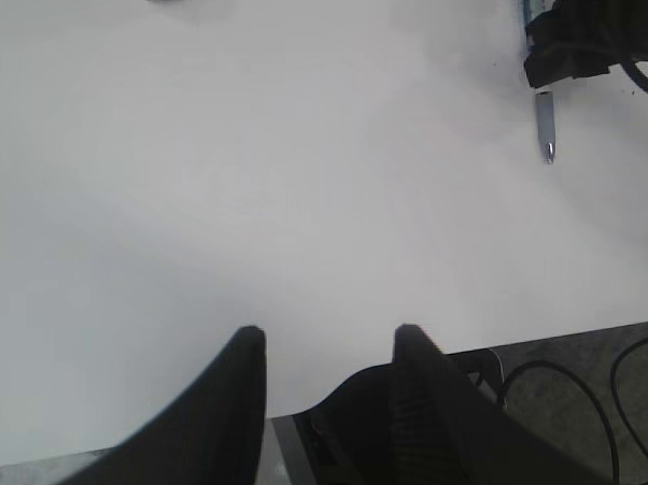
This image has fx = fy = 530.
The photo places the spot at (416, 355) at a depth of 0.10 metres.
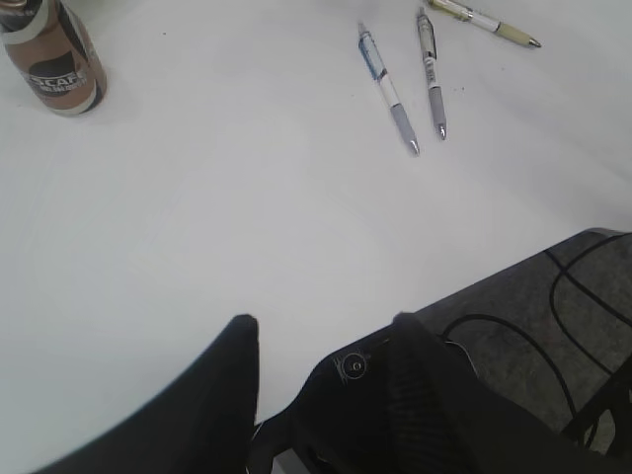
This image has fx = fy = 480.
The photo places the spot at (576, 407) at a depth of 1.32 metres.
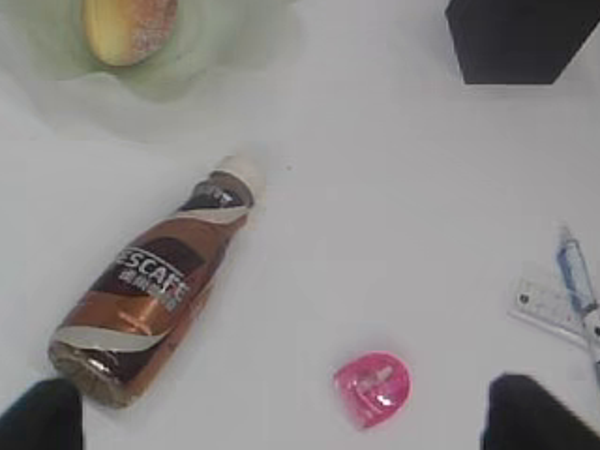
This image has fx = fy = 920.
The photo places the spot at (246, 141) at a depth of 0.61 metres.
